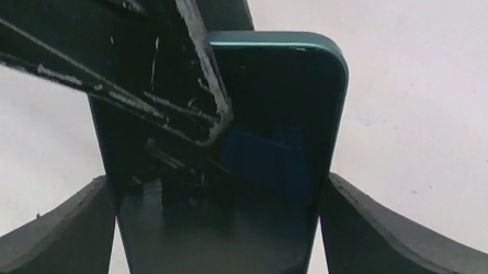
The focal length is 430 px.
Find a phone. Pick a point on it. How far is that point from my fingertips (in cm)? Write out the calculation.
Where the fingertips would meet: at (218, 184), depth ≈ 14.9 cm
Phone: at (217, 221), depth ≈ 15.0 cm
Forward = object depth − fingertip depth = 15.0 − 14.9 = 0.1 cm
Right of the fingertips ≈ 0.0 cm
Down from the fingertips ≈ 1.3 cm
Straight-line distance = √(forward² + right² + down²) = √(0.1² + 0.0² + 1.3²) = 1.3 cm
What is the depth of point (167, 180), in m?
0.139
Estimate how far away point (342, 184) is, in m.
0.132
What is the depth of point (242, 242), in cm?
15.6
